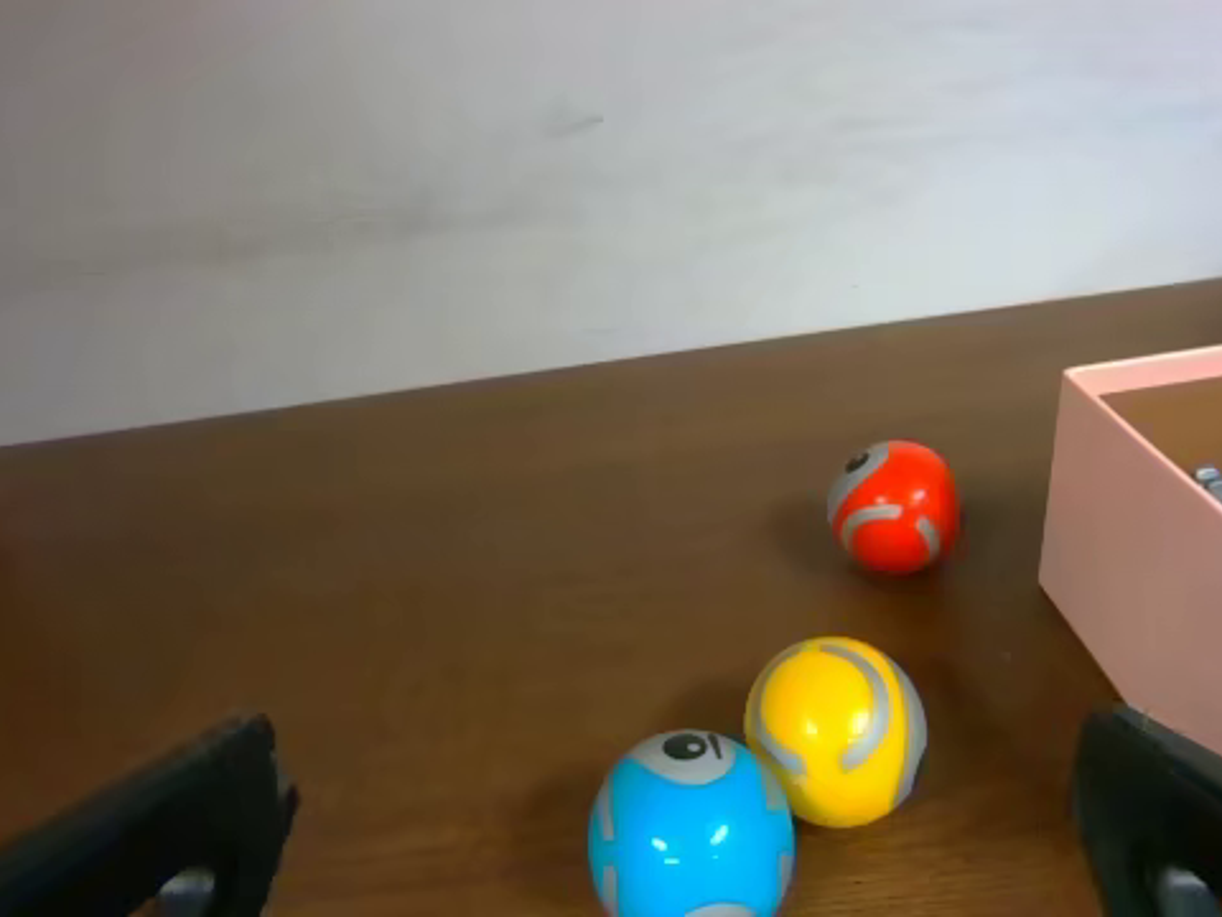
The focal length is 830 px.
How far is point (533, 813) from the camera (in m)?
0.29
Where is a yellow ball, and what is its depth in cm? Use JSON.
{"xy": [833, 724], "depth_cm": 24.7}
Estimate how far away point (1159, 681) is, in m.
0.28
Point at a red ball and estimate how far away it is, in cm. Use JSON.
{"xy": [892, 500], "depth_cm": 34.9}
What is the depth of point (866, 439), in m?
0.48
